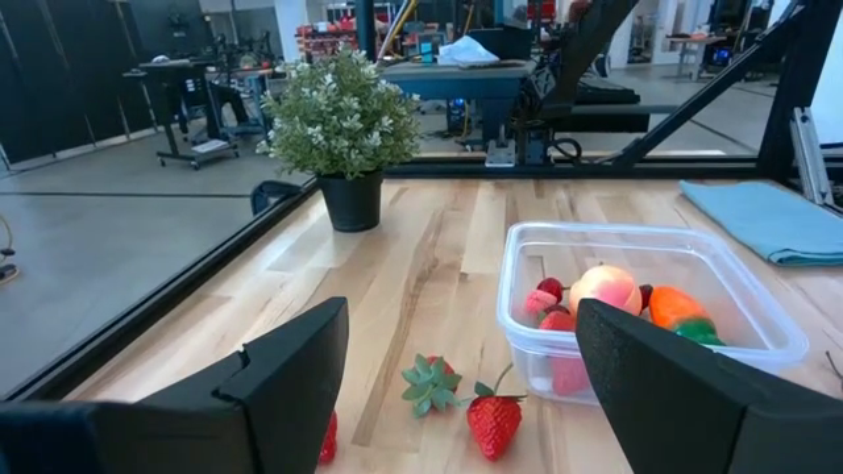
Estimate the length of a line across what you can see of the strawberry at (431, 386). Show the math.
Physical span ≈ 3.8 cm
Endpoints: (431, 356), (431, 407)
Span in pixels = 407 - 356 = 51 px
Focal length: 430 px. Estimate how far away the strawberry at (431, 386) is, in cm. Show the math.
Distance = focal length × physical span / span in pixels = 430 × 3.8 / 51 = 32.0 cm
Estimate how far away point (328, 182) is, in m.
0.513
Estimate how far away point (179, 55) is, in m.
3.927
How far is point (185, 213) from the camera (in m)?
2.732
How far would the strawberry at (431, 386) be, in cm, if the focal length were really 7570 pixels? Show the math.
Distance = focal length × physical span / span in pixels = 7570 × 3.8 / 51 = 564.0 cm
